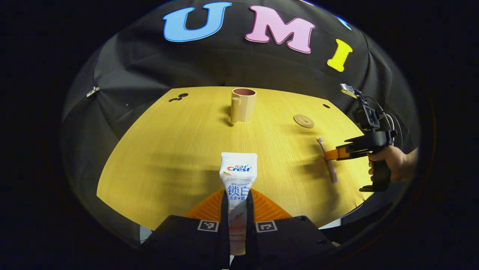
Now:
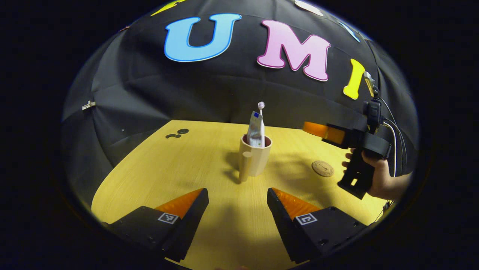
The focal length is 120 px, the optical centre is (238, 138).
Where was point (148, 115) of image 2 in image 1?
[150, 88]
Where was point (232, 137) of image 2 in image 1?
[226, 95]
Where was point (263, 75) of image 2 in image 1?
[251, 48]
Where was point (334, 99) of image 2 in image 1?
[318, 68]
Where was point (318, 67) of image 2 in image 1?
[301, 42]
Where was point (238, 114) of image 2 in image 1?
[231, 78]
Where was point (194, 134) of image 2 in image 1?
[193, 96]
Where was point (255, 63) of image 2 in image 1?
[243, 39]
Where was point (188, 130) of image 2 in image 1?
[187, 94]
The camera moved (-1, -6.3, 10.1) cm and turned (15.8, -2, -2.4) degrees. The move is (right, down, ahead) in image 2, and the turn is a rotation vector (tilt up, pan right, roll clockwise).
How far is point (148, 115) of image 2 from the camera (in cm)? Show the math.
In image 1: (150, 88)
Lens distortion: too large to triangulate
Depth ≈ 47.6 cm
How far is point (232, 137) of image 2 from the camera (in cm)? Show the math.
In image 1: (226, 95)
Lens distortion: too large to triangulate
Depth ≈ 46.1 cm
